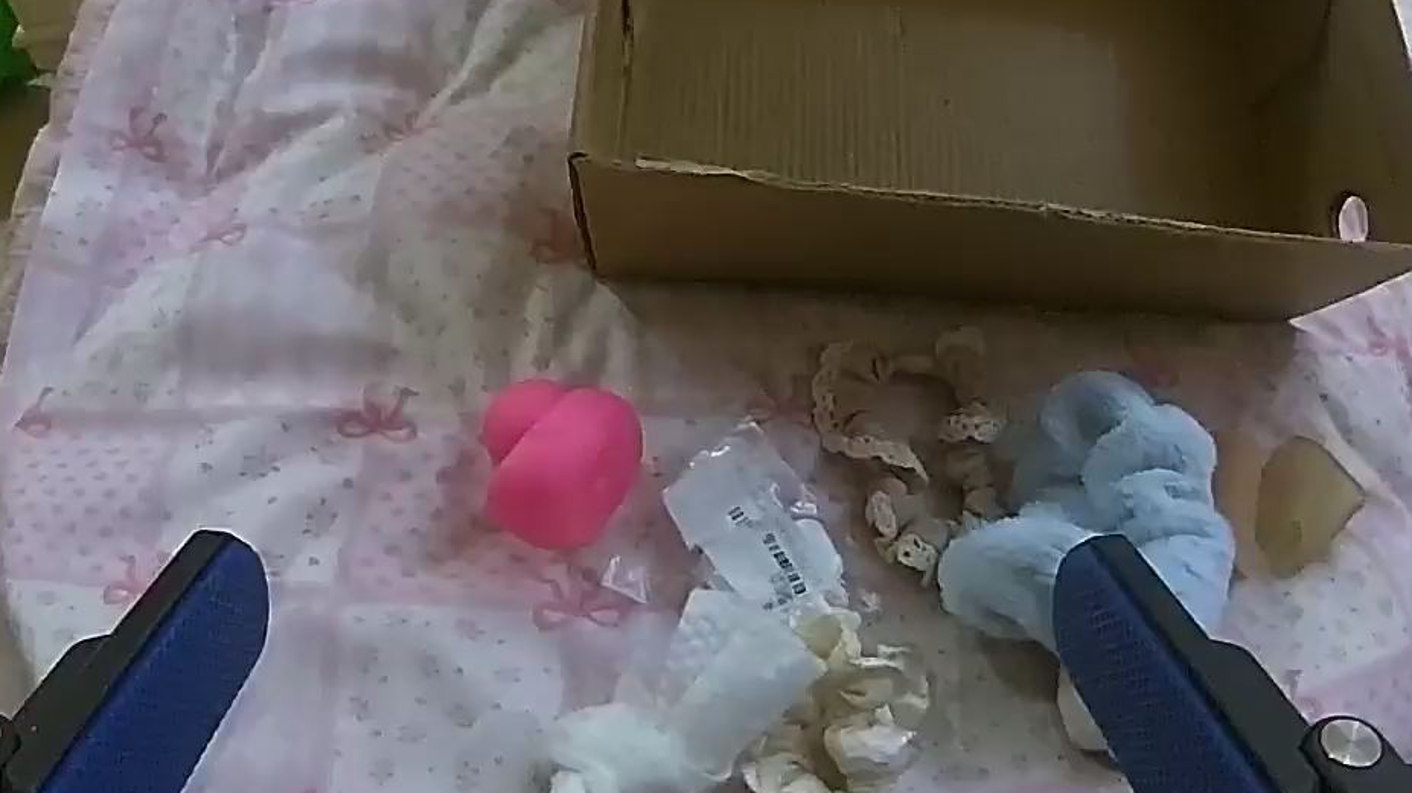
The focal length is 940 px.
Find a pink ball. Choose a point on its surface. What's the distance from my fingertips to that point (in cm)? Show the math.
Where the fingertips would meet: at (657, 504), depth ≈ 13.1 cm
Pink ball: at (558, 461), depth ≈ 22.9 cm
Forward = object depth − fingertip depth = 22.9 − 13.1 = 9.8 cm
Right of the fingertips ≈ -2.5 cm
Down from the fingertips ≈ 1.5 cm
Total distance = √(forward² + right² + down²) = √(9.8² + (-2.5)² + 1.5²) = 10.2 cm
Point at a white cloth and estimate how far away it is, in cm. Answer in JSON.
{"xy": [657, 751], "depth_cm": 19.2}
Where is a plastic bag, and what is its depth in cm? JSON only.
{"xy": [748, 522], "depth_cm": 25.1}
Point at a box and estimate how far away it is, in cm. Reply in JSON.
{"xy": [992, 20], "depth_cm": 35.6}
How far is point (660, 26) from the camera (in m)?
0.352
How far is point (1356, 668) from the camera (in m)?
0.205
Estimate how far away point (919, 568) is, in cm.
24.5
